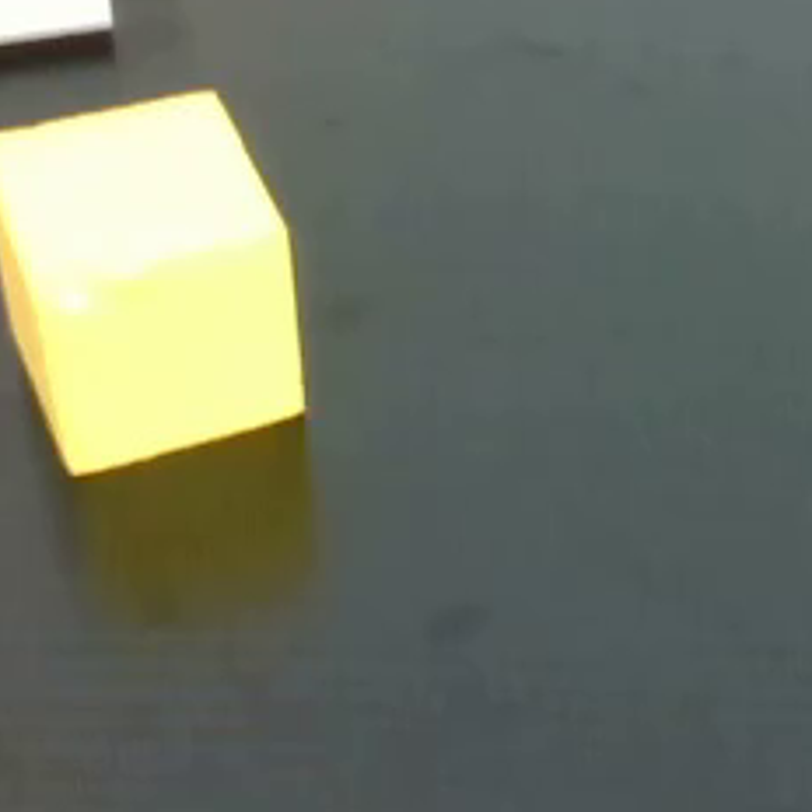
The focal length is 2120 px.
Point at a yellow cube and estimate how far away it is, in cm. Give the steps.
Pixel: (145, 260)
Endpoints: (111, 111), (186, 446)
Size in the image = sqrt((186 - 111)^2 + (446 - 111)^2) = 343 px
True size ≈ 5.0 cm
Distance from the camera = focal length * true size / size in the image = 2120 * 5.0 / 343 = 30.9 cm
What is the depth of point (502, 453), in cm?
31.8
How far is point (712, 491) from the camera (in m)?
0.315
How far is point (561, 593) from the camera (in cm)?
29.8
